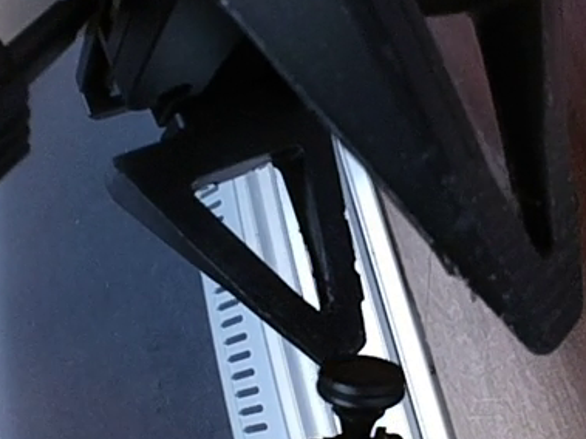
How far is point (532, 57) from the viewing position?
8.0 cm

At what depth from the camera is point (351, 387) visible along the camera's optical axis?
0.09 metres

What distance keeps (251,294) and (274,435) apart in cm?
18.6

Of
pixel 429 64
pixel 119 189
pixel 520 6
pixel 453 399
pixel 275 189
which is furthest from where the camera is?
pixel 275 189

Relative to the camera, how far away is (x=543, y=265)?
0.07 metres

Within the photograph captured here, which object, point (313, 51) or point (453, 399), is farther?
point (453, 399)

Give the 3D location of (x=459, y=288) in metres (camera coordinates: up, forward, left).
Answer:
(-0.034, 0.244, -0.080)

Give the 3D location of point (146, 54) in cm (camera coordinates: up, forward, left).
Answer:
(2.9, 8.7, 2.6)

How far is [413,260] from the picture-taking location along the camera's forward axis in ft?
0.85

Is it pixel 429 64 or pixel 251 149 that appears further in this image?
pixel 251 149

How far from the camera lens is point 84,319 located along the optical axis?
1.319ft

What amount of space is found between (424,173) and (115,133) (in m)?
0.41

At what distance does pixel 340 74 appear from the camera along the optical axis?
61mm

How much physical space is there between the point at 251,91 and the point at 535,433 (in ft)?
0.63

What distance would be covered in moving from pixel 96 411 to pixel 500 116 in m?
0.38

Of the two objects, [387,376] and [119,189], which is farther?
[119,189]

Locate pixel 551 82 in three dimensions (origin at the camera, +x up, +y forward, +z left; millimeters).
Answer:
(23, 79, -43)

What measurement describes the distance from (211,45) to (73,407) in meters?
0.39

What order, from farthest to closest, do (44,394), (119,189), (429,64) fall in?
(44,394) → (119,189) → (429,64)

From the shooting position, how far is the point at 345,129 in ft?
0.22

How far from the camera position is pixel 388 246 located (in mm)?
270

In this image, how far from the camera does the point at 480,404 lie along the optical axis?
0.741ft

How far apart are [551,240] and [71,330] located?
0.41 m
